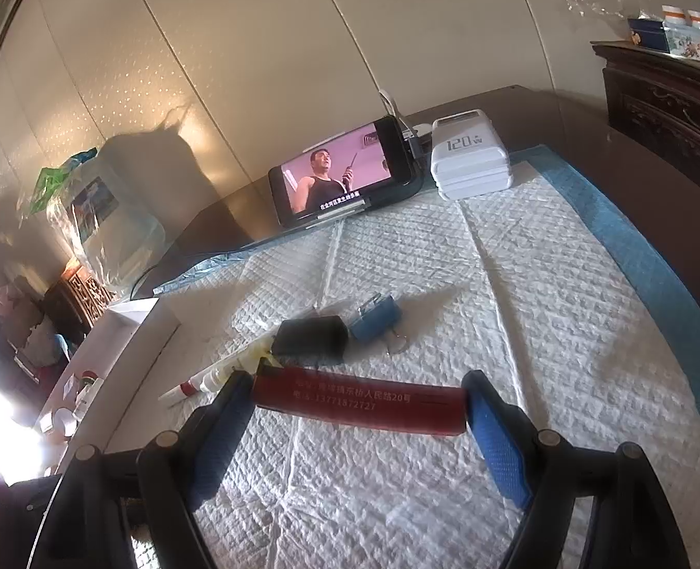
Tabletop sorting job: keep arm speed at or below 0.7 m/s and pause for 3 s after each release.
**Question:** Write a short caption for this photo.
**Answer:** A gripper at work over a padded tabletop of small items.

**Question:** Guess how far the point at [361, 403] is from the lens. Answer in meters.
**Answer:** 0.103 m

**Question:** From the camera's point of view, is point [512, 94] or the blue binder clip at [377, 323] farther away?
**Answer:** point [512, 94]

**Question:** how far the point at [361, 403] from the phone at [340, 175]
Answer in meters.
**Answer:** 0.255 m

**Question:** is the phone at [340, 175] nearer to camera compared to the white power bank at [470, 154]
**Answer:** no

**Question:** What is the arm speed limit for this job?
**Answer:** The arm speed limit is 0.7 m/s.

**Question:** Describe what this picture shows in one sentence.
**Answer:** A gripper holds a red strip-shaped object with printed writing above a table covered by a white quilted pad, with a blue binder clip, a black object, a phone and a white device marked 120 in view.

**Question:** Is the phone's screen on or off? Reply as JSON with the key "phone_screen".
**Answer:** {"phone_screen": "on"}

